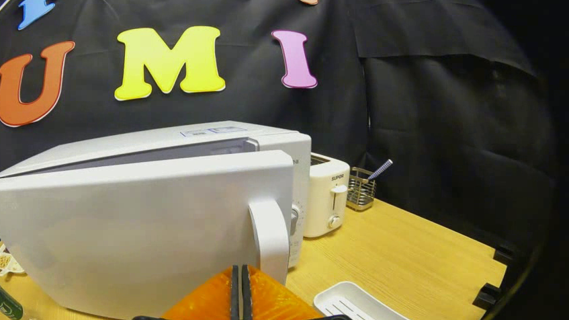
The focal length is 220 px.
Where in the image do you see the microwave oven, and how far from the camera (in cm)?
(221, 144), 20.6 cm

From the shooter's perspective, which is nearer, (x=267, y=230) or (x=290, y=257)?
(x=267, y=230)

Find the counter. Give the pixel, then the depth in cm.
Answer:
(409, 245), 36.0 cm

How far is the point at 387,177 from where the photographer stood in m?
0.89

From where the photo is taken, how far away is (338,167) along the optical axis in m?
0.38

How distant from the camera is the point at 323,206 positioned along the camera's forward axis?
1.206ft

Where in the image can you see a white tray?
(363, 313)

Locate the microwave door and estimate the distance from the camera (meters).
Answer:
(134,231), 0.110 meters

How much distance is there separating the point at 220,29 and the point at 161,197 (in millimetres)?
725

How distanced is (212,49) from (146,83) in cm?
24.6

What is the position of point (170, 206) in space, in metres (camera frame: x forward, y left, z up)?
(0.120, 0.072, -0.034)

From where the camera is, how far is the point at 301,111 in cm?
79.4

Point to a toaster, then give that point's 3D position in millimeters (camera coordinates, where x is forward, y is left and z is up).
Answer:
[326, 194], at (362, -74, -66)

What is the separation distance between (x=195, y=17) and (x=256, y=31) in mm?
229

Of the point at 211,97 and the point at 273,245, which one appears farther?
the point at 211,97

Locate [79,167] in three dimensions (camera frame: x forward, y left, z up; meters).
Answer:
(0.125, 0.178, -0.003)

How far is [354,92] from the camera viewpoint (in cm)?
86.1

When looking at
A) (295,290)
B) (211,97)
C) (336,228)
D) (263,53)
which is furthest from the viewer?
(263,53)

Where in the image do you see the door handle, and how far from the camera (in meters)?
[269,234], 0.126 meters

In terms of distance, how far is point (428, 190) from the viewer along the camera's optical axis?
88.9 centimetres

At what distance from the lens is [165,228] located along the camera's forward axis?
0.395ft

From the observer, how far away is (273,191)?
15.0cm

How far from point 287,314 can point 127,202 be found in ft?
0.39
